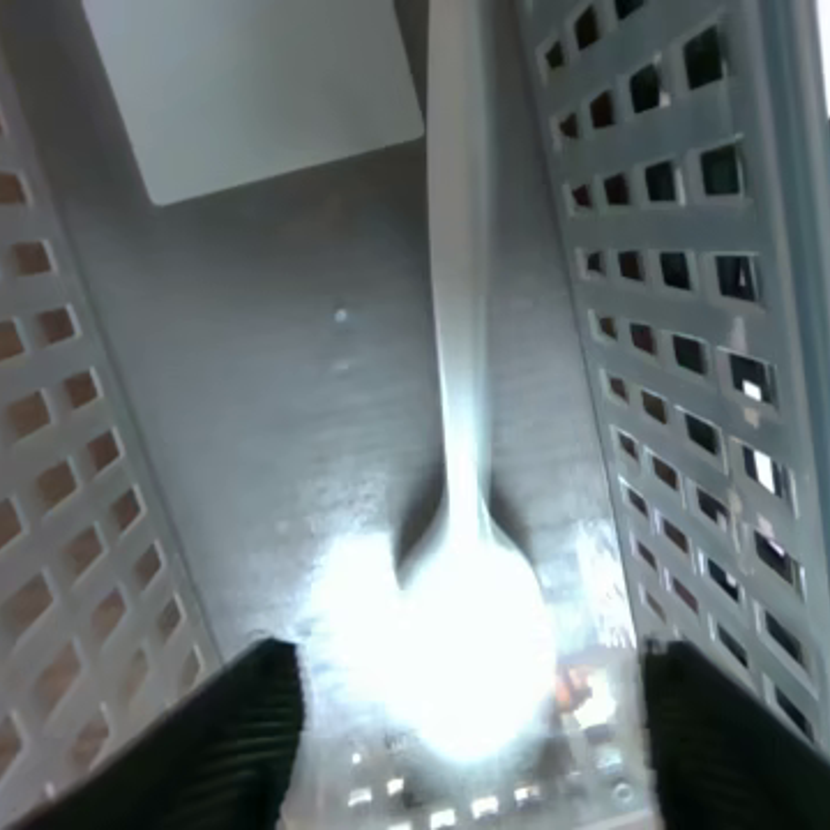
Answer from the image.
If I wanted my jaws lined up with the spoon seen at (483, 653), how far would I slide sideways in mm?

Around 6 millimetres right.

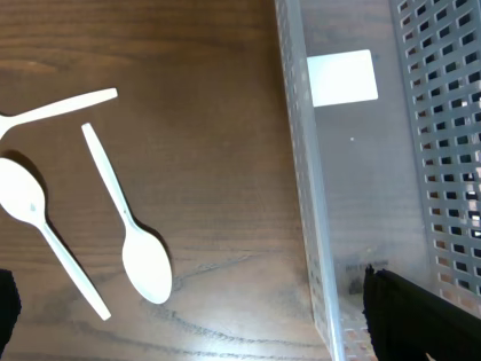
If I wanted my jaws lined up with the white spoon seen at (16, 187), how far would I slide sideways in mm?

Around 149 millimetres left.

